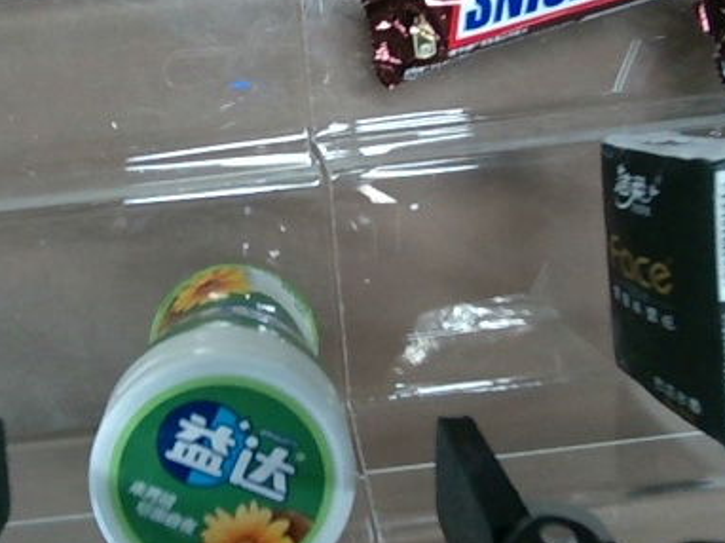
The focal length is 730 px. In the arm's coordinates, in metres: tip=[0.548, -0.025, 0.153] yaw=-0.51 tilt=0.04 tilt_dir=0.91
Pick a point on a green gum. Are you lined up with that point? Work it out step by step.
Green gum: pixel (223, 469)
Going straight down, the gripper lands at: (228, 425)
Gap right in the image ≈ -0.001 m
Gap up in the image ≈ -0.005 m
Image right, in the arm's axes = (cos(yaw), sin(yaw)) = (cos(-0.51), sin(-0.51)) = (0.873, -0.488)
Image up, in the arm's axes = (-sin(yaw), cos(yaw)) = (0.488, 0.873)
Move = gap right × image right + gap up × image up = -0.001 × (0.873, -0.488) + (-0.005) × (0.488, 0.873) = (-0.003, -0.004) m
Goal = tip + move = (0.548, -0.025) + (-0.003, -0.004) = (0.545, -0.029) m
Distance to move = √((-0.003)² + (-0.004)²) = 0.005 m
Lined up (within 0.02 m)? 0.005 < 0.02, so yes
